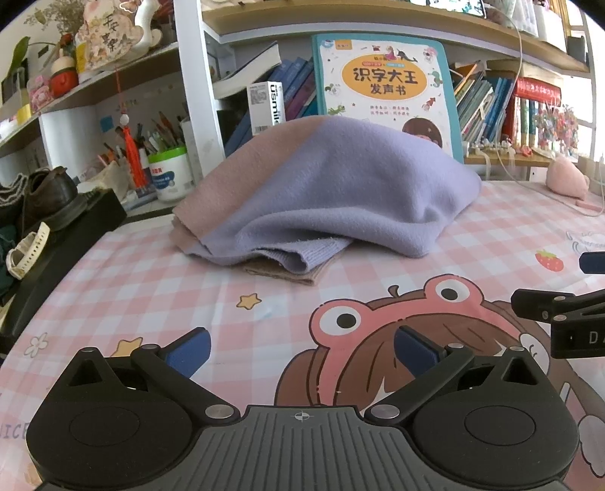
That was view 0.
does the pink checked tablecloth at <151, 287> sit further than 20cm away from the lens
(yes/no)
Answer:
yes
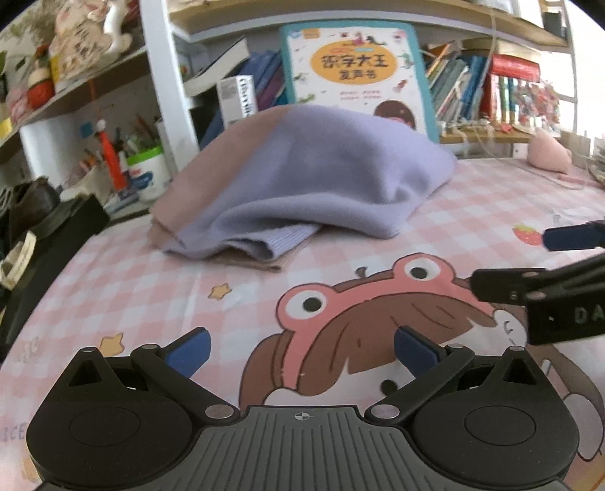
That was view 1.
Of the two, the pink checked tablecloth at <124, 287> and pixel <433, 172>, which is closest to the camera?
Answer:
the pink checked tablecloth at <124, 287>
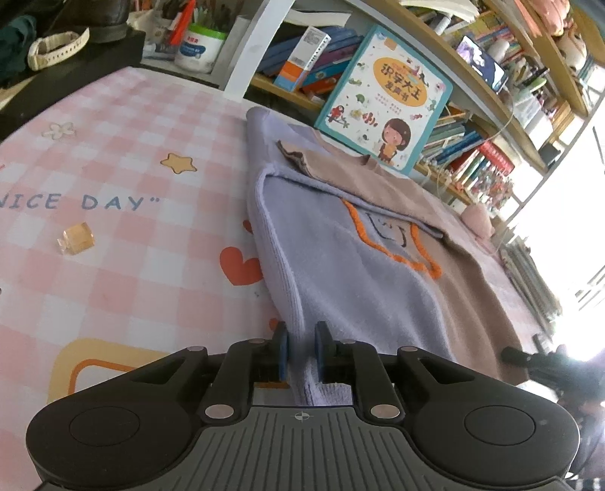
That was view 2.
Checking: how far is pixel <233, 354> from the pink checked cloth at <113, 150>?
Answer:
roughly 22.5cm
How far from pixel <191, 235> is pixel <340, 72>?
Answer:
roughly 53.7cm
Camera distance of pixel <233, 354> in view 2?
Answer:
roughly 8.6cm
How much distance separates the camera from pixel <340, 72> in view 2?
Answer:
roughly 51.6cm
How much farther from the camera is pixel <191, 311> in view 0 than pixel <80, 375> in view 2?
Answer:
12.9cm
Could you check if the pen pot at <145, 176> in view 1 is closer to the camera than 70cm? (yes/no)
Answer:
yes
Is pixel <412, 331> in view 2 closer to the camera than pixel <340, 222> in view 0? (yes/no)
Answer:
yes
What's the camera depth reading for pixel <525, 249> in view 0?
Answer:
roughly 23.9cm
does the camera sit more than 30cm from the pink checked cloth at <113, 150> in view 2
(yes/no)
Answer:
no
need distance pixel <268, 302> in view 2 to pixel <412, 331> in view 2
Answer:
roughly 11.0cm
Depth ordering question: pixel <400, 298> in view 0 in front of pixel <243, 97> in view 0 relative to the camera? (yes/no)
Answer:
yes
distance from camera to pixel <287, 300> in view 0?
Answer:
roughly 22.3cm
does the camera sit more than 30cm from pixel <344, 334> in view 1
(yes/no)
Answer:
no
